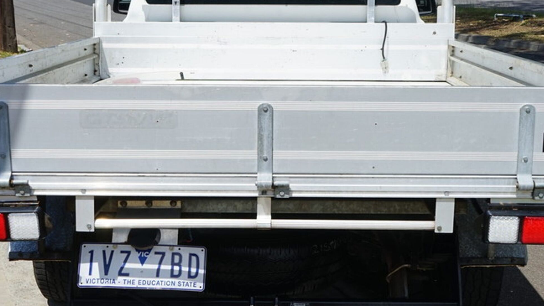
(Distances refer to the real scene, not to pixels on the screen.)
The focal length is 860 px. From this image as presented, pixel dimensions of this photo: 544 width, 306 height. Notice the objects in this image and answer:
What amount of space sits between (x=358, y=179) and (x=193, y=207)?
610mm

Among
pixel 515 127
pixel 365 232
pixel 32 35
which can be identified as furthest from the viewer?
pixel 32 35

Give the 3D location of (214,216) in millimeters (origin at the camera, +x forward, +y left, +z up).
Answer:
(3208, 214, -237)

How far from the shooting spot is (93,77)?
509cm

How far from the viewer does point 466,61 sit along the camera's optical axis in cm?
478

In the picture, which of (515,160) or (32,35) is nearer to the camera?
(515,160)

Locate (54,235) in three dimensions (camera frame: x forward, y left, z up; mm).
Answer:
(3394, 856, -322)

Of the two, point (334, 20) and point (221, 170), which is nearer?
point (221, 170)

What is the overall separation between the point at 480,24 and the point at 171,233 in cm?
1731

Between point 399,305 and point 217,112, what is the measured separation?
113 cm

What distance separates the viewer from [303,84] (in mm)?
4555

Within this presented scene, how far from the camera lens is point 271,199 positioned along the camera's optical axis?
3.04 metres

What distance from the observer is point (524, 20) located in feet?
63.1

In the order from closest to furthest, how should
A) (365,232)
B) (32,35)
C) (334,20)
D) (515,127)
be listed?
(515,127)
(365,232)
(334,20)
(32,35)

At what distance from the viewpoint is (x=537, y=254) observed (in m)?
5.56

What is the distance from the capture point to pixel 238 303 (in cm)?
345

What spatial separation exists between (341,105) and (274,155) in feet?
0.94

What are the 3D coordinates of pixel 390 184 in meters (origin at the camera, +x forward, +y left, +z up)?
(2.97, -0.41, -0.11)

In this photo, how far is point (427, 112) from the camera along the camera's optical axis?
290 cm

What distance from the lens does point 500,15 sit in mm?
20517

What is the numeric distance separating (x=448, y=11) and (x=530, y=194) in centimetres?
270

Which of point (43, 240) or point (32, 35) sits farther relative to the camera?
point (32, 35)

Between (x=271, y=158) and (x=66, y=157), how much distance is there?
71 centimetres
